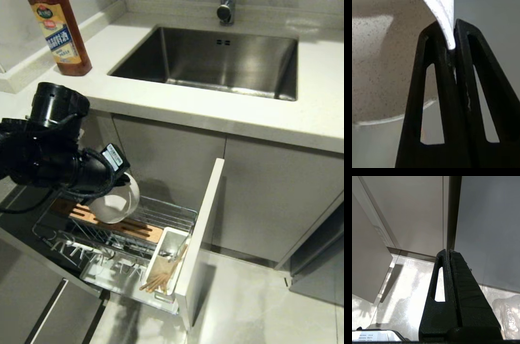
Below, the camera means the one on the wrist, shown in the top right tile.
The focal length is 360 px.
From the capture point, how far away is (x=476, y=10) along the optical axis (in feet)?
1.121

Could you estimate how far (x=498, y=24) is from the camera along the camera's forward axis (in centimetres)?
31.3

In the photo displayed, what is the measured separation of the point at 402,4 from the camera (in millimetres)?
161

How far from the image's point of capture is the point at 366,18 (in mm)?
170
